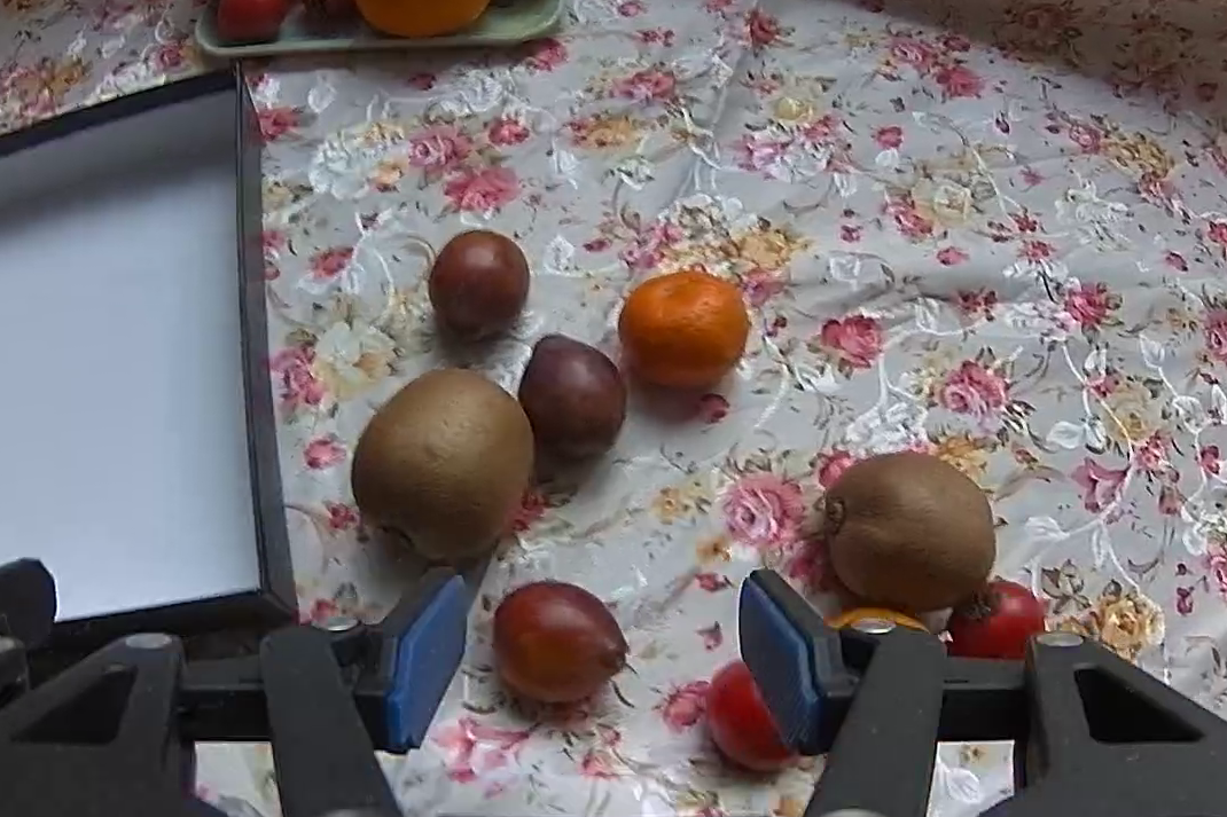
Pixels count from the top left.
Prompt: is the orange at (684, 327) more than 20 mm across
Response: yes

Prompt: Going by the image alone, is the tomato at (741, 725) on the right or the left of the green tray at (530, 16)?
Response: right

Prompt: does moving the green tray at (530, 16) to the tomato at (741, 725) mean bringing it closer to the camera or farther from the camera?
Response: closer

